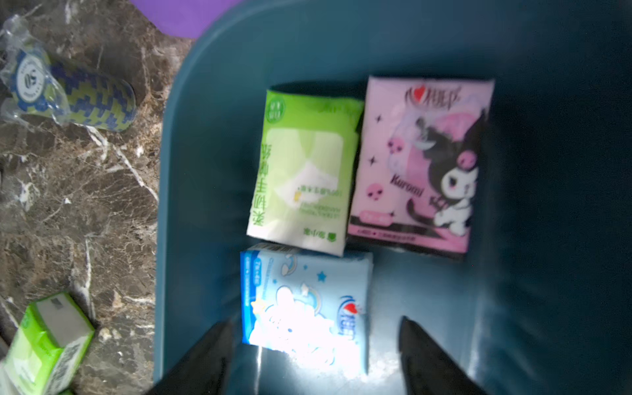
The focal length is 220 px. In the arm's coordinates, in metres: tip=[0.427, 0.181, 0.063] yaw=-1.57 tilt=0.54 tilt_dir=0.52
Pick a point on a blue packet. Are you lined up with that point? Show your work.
Blue packet: at (308, 283)
Going straight down, the gripper lands at: (324, 309)
Error right in the image ≈ -0.009 m
Error up in the image ≈ 0.012 m
Image right, in the arm's axes = (cos(yaw), sin(yaw)) = (cos(-1.57), sin(-1.57)) = (0.001, -1.000)
Image up, in the arm's axes = (-sin(yaw), cos(yaw)) = (1.000, 0.001)
Move = error right × image right + error up × image up = -0.009 × (0.001, -1.000) + 0.012 × (1.000, 0.001) = (0.012, 0.009) m
Goal = tip + move = (0.427, 0.181) + (0.012, 0.009) = (0.439, 0.190) m
Length of the move = √(0.012² + 0.009²) = 0.015 m
Lined up (within 0.02 m)? 0.015 < 0.02, so yes
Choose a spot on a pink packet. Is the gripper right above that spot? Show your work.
Pink packet: at (416, 164)
Going straight down, the gripper lands at: (324, 309)
Error right in the image ≈ 0.041 m
Error up in the image ≈ 0.067 m
Image right, in the arm's axes = (cos(yaw), sin(yaw)) = (cos(-1.57), sin(-1.57)) = (0.001, -1.000)
Image up, in the arm's axes = (-sin(yaw), cos(yaw)) = (1.000, 0.001)
Move = error right × image right + error up × image up = 0.041 × (0.001, -1.000) + 0.067 × (1.000, 0.001) = (0.067, -0.041) m
Goal = tip + move = (0.427, 0.181) + (0.067, -0.041) = (0.494, 0.140) m
Length of the move = √(0.067² + (-0.041)²) = 0.079 m
Lined up (within 0.02 m)? 0.079 ≥ 0.02, so no
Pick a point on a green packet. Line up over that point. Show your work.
Green packet: at (304, 171)
Going straight down, the gripper lands at: (324, 309)
Error right in the image ≈ -0.009 m
Error up in the image ≈ 0.065 m
Image right, in the arm's axes = (cos(yaw), sin(yaw)) = (cos(-1.57), sin(-1.57)) = (0.001, -1.000)
Image up, in the arm's axes = (-sin(yaw), cos(yaw)) = (1.000, 0.001)
Move = error right × image right + error up × image up = -0.009 × (0.001, -1.000) + 0.065 × (1.000, 0.001) = (0.065, 0.009) m
Goal = tip + move = (0.427, 0.181) + (0.065, 0.009) = (0.492, 0.190) m
Length of the move = √(0.065² + 0.009²) = 0.066 m
Lined up to begin with (within 0.02 m)? 0.066 ≥ 0.02, so no
